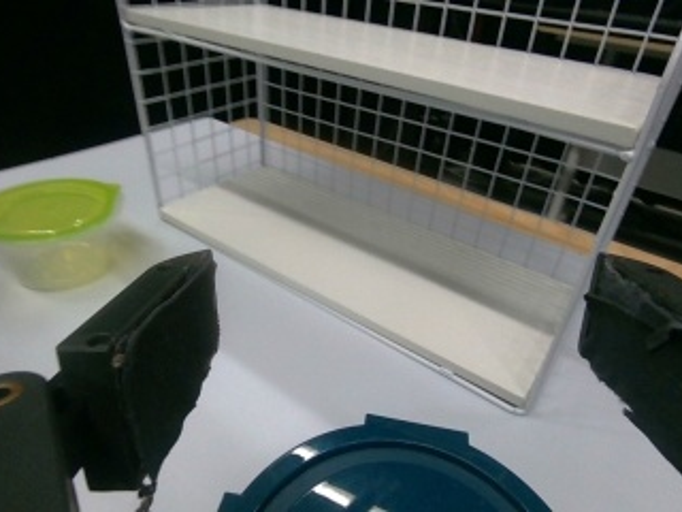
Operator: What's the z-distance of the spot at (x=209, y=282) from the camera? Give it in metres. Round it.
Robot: 0.09 m
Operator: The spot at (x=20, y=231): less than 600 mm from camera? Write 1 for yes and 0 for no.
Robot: 1
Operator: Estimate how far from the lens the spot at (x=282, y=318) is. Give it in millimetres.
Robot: 377 mm
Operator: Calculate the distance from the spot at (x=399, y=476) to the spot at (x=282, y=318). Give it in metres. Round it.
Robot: 0.20 m
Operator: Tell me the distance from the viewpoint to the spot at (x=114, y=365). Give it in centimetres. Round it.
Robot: 6 cm
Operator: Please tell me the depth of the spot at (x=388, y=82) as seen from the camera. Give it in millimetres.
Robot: 265 mm
